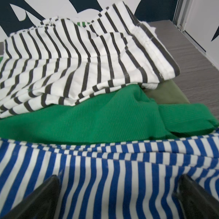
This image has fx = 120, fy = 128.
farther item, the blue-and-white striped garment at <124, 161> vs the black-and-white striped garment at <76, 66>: The black-and-white striped garment
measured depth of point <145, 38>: 15.8 centimeters
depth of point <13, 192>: 10.2 centimeters
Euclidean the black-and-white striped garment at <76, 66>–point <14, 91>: 8.9 centimeters
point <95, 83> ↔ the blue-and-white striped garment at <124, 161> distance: 9.8 centimeters
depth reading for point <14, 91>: 18.5 centimeters
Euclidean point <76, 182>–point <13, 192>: 4.5 centimeters
